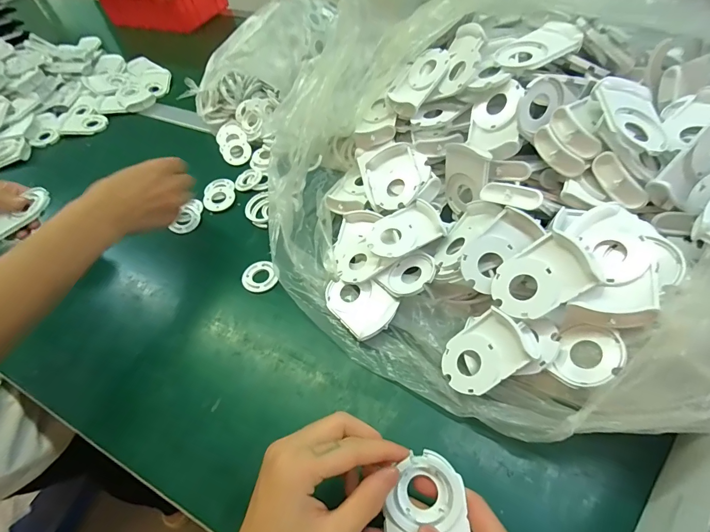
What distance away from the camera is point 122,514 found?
44.78 inches

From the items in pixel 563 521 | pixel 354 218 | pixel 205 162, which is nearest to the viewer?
pixel 563 521

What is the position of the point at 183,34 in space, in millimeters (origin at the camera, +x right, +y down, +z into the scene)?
(-469, -635, 1017)

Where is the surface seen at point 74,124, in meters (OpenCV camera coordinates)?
(-0.532, -0.269, 0.704)

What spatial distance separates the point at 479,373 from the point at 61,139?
32.37 inches

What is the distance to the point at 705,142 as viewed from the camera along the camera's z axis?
29.8 cm

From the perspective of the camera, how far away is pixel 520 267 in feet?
1.07

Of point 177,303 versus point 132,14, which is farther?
point 132,14

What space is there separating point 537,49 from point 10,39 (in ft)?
3.80

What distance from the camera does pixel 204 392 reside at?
0.37 meters

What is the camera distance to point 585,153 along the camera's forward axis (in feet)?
1.12

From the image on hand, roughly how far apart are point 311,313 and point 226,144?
0.36 m

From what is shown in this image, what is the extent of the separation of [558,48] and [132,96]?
766 mm

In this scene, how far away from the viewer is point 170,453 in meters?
0.34

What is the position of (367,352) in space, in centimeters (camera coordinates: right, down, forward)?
(1.3, 8.9, 38.1)

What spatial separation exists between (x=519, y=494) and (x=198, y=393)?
0.30 meters

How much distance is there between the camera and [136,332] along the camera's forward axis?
41.8cm

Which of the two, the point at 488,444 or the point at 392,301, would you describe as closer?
the point at 488,444

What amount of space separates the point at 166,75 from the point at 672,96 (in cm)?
86.7

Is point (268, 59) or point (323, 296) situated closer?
point (323, 296)

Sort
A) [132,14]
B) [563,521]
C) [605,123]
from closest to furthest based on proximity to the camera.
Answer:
1. [563,521]
2. [605,123]
3. [132,14]

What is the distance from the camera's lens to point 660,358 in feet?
0.85

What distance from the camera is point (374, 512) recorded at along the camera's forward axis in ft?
0.76
